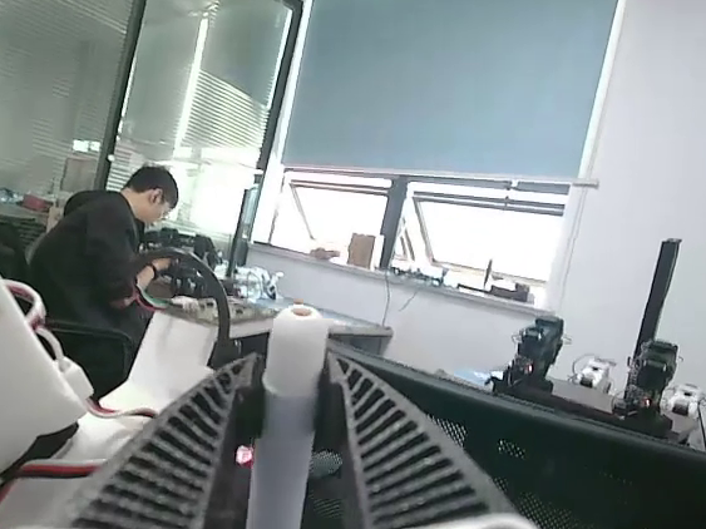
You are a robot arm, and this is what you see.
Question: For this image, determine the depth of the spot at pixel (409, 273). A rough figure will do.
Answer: 2.3 m

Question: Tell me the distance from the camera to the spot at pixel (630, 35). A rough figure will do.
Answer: 1.8 m

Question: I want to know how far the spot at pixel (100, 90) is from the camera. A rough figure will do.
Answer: 2.4 m

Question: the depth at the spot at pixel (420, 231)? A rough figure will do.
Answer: 2.2 m

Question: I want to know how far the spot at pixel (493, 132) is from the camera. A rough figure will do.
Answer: 2.1 m

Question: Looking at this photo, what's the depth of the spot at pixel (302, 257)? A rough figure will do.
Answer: 2.6 m

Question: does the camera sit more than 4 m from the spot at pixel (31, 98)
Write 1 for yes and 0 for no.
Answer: 0

